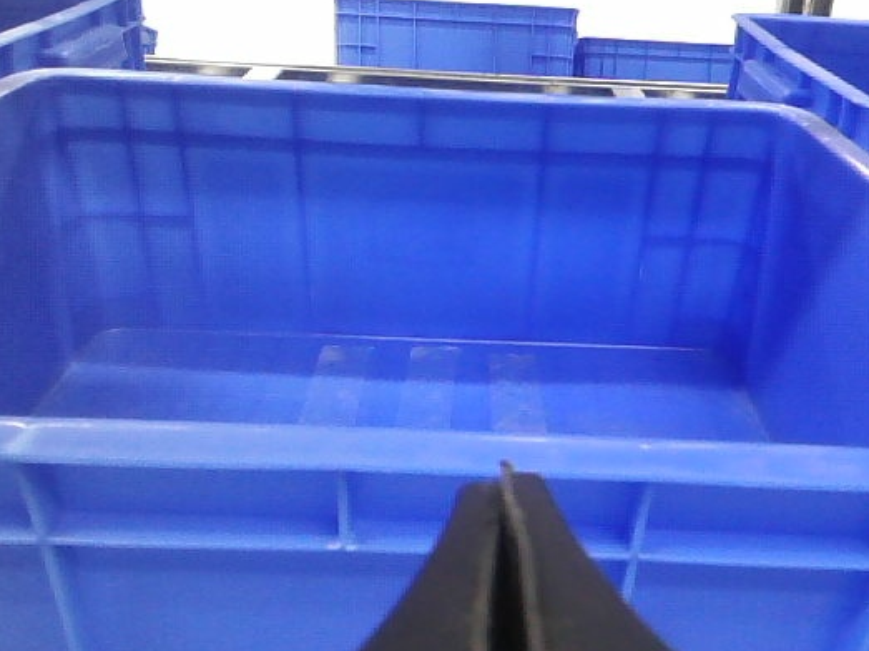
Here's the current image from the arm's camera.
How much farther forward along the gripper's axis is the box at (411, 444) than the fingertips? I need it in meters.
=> around 0.050 m
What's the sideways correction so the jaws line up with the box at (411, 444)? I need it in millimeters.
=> 18 mm to the left
